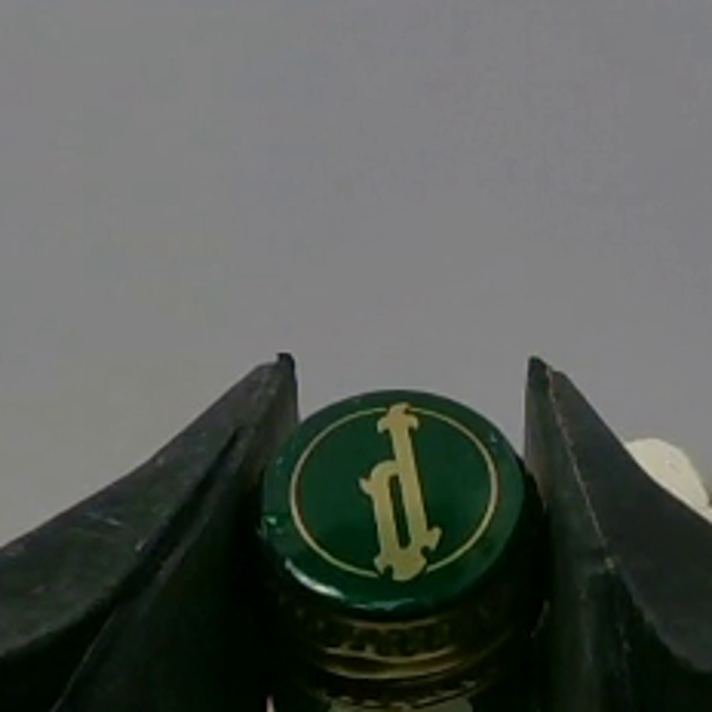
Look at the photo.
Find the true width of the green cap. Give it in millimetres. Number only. 24
